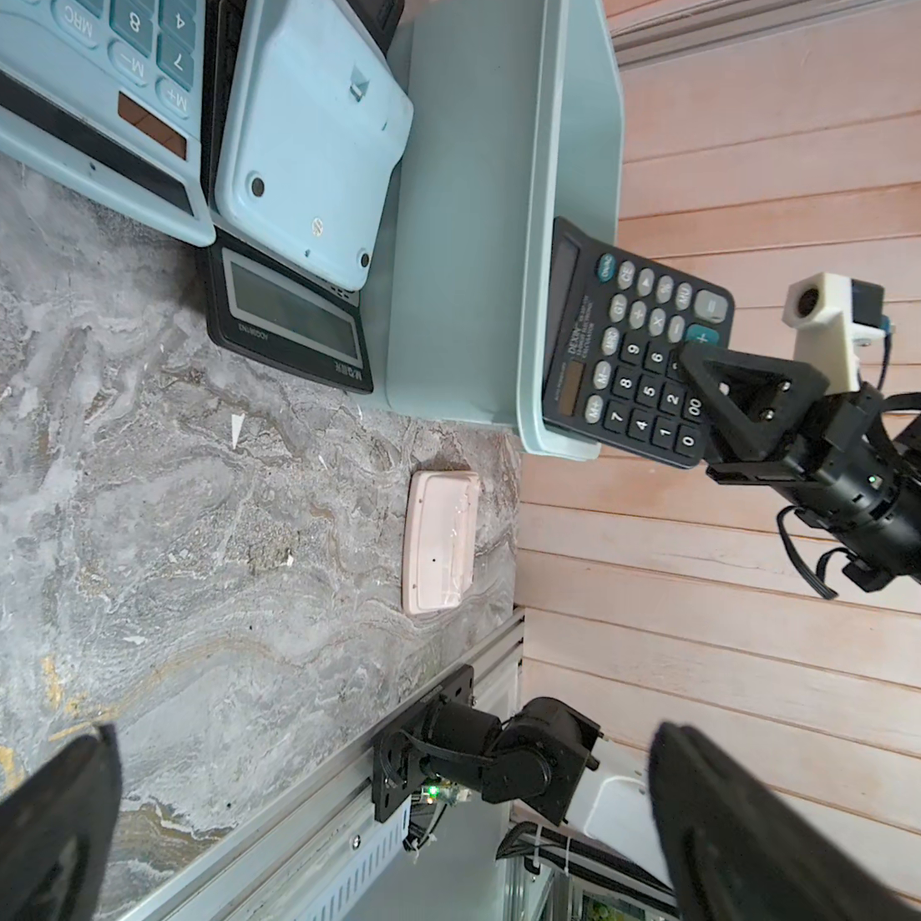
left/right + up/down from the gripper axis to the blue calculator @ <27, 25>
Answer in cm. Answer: Go 11.8 centimetres left and 11.7 centimetres up.
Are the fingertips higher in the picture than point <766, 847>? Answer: Yes.
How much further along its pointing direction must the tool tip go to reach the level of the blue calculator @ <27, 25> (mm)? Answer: About 161 millimetres along the axis.
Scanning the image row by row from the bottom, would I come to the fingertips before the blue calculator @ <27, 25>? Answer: Yes.
